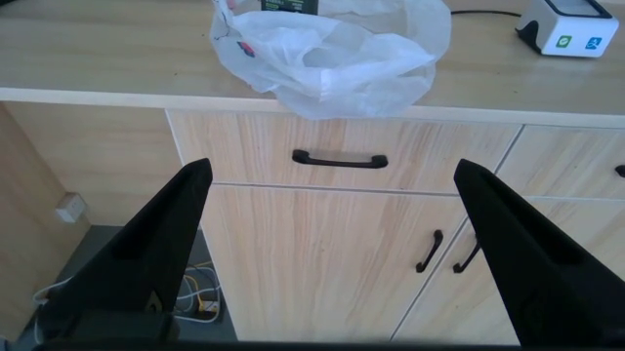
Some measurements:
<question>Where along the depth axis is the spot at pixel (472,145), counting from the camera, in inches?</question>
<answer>16.3 in</answer>
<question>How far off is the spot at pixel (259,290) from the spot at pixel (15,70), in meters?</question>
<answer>0.559 m</answer>
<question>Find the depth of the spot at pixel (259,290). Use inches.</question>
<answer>28.0 in</answer>
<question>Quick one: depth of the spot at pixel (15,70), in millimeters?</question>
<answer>411 mm</answer>
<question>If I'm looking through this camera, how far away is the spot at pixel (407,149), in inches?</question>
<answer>16.6 in</answer>
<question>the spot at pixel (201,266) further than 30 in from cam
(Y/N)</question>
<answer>Y</answer>
